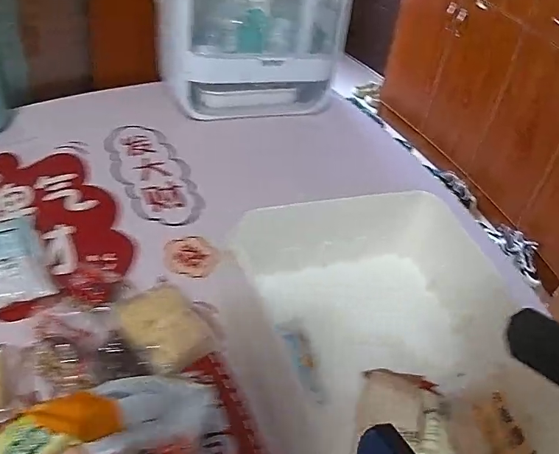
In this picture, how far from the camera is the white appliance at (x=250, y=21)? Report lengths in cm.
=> 60.6
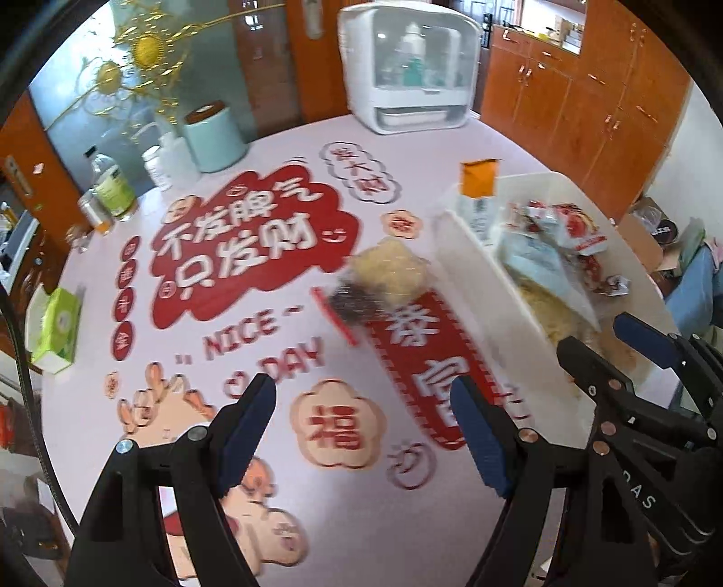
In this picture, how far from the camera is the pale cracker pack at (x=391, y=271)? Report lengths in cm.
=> 29.0
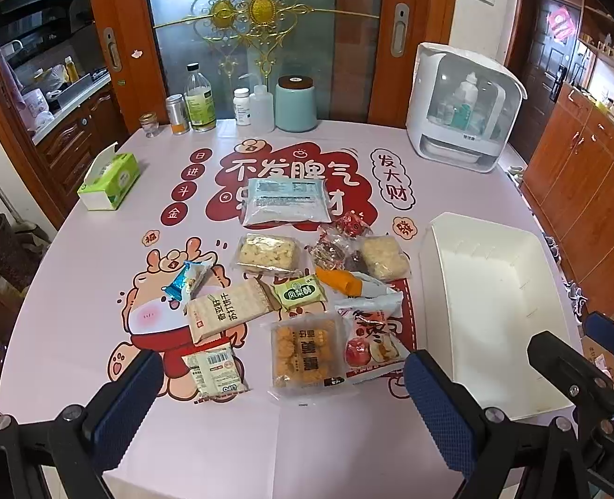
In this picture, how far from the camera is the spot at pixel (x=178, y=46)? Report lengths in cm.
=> 59.7
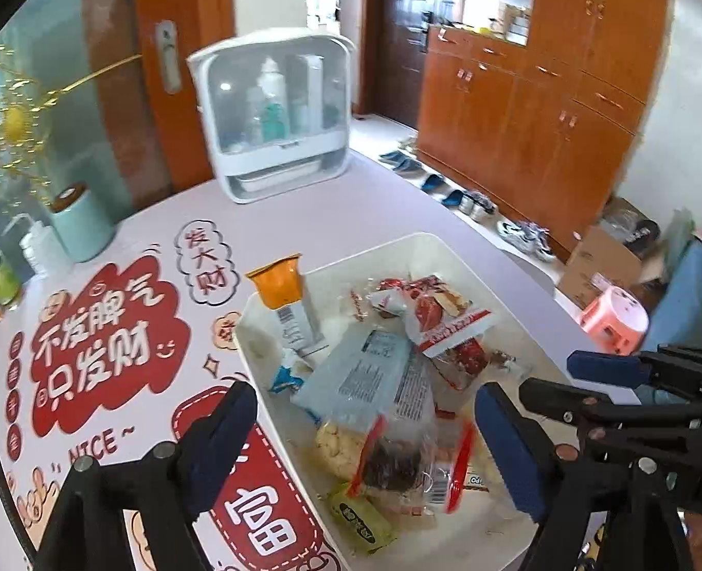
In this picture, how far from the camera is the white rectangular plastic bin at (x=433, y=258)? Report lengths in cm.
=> 36.6
